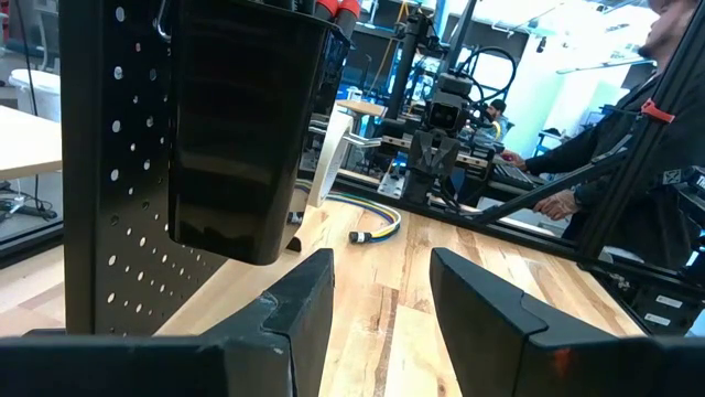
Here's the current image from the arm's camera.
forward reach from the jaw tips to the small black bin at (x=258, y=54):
82 mm
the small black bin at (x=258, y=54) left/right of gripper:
left
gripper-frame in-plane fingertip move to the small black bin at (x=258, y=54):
56 mm left; 63 mm up
